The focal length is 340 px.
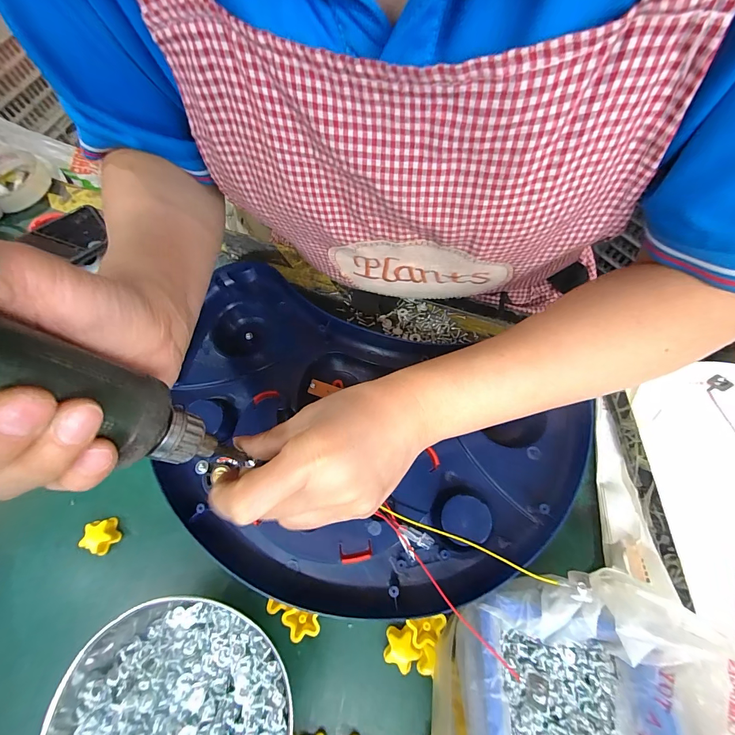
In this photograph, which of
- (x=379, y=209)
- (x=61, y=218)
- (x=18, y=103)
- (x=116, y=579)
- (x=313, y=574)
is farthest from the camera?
(x=18, y=103)

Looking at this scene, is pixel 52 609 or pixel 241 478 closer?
pixel 241 478

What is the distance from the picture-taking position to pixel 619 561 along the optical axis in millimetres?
234

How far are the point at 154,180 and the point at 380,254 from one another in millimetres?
167

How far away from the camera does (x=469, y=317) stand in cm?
33.7

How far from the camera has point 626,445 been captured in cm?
27.9

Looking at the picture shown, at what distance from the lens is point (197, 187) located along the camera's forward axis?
26.9cm

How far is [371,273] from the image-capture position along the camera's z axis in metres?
0.27

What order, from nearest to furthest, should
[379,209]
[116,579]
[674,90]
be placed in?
[674,90], [379,209], [116,579]

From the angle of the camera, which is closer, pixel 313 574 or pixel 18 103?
pixel 313 574

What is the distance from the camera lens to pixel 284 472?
0.497 ft

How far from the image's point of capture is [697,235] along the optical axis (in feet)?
0.53

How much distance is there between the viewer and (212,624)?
218 mm

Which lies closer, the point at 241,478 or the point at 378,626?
the point at 241,478

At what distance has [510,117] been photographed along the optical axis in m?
0.14

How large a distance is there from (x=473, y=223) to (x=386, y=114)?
67 mm

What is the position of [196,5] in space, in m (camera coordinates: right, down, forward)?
(-0.072, -0.152, 0.144)

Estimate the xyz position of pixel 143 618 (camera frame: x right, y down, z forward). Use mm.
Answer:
(-149, 167, 229)

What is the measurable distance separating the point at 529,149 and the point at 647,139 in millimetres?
51

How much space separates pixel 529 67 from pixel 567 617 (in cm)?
26.8

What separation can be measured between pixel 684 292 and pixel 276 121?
22.7cm

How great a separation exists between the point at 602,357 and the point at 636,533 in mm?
146

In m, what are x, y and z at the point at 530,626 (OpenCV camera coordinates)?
(0.095, 0.151, 0.200)
